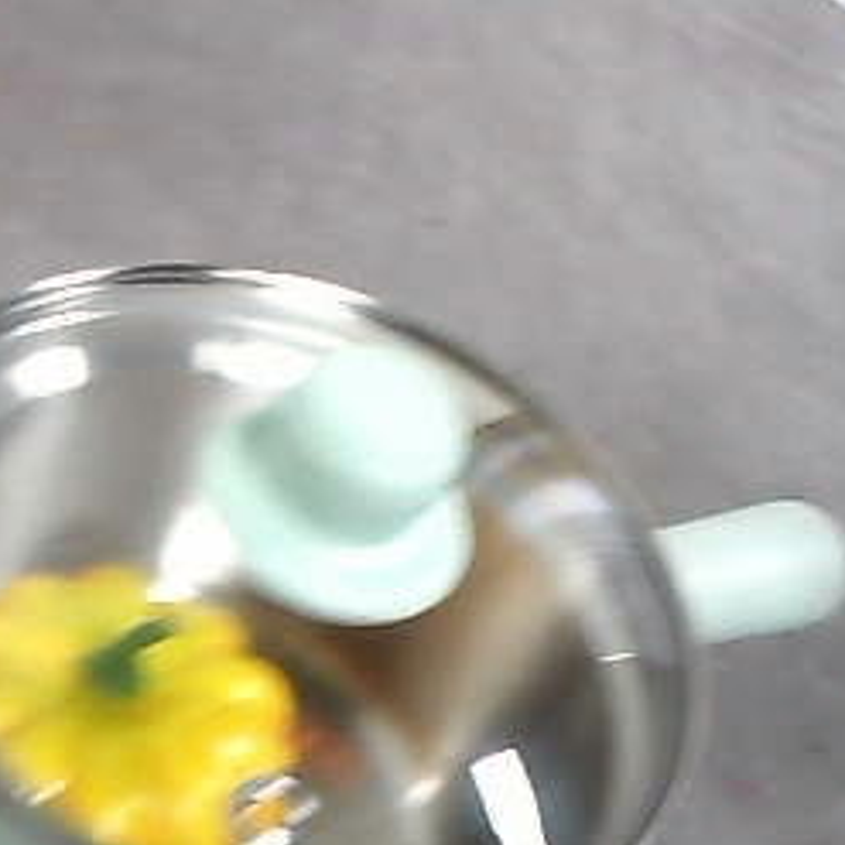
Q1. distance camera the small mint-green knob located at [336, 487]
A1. 251mm

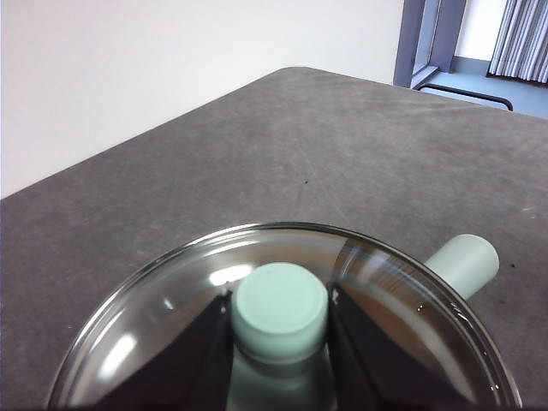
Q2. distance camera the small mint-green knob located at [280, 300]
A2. 111mm

